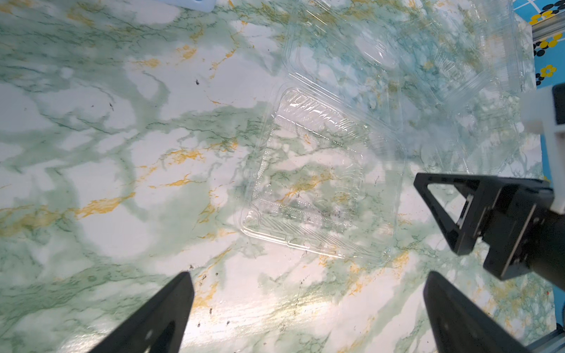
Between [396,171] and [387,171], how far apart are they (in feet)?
0.060

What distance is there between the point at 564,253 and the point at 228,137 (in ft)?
0.902

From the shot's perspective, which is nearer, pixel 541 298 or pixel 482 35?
pixel 482 35

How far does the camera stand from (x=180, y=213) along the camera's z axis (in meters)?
0.227

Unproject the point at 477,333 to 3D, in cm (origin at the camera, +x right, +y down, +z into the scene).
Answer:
(5.6, 4.2, 6.7)

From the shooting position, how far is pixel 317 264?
0.280 meters

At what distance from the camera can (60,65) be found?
194 mm

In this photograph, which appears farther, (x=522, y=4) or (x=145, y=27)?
(x=522, y=4)

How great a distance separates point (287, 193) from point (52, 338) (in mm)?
204

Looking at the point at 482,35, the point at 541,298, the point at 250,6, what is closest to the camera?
the point at 250,6

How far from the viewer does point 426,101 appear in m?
0.362

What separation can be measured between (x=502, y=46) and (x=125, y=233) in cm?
76.1

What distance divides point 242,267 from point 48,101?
203 millimetres

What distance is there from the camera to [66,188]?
0.198 m

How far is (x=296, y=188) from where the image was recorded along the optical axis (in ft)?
0.889

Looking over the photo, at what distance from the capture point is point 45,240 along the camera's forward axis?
7.69 inches

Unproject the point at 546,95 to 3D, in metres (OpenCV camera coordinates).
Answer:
(0.203, -0.057, 0.158)

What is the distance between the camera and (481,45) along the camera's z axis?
436 millimetres

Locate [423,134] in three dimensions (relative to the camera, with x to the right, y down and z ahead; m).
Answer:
(0.228, -0.064, 0.357)

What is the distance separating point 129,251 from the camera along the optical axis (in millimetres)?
214

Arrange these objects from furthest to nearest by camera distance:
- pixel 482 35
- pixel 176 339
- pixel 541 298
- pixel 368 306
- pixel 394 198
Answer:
pixel 541 298
pixel 482 35
pixel 394 198
pixel 368 306
pixel 176 339

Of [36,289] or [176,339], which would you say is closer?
[176,339]

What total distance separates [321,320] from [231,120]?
9.07 inches
